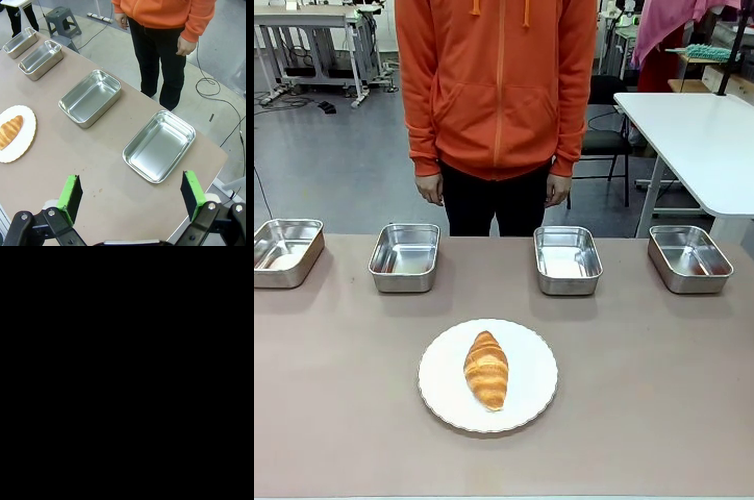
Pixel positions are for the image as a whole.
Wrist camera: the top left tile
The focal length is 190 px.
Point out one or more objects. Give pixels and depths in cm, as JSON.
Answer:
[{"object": "croissant", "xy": [10, 131], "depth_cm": 55.4}, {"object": "tray", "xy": [159, 146], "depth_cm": 51.7}]

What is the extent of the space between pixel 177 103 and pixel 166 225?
1175mm

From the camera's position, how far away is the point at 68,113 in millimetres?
541

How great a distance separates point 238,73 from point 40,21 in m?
3.097

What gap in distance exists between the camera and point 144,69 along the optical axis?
129.1 centimetres

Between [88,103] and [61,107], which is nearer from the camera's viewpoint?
[61,107]

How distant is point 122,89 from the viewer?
0.619 meters

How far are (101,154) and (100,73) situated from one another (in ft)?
0.875

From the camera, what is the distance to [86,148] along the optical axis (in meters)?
0.535

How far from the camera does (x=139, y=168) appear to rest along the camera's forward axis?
49.5cm

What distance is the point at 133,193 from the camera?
1.512 feet

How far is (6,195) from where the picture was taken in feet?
1.593

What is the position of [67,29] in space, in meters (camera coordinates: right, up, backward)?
(-0.791, 1.333, -2.344)

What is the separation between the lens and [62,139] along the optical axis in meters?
0.557

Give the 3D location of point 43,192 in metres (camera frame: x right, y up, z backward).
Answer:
(-0.232, -0.201, -0.484)

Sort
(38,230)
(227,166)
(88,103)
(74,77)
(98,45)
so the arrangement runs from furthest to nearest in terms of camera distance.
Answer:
(98,45), (227,166), (74,77), (88,103), (38,230)

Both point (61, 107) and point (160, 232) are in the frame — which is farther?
point (61, 107)

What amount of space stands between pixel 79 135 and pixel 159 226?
349mm
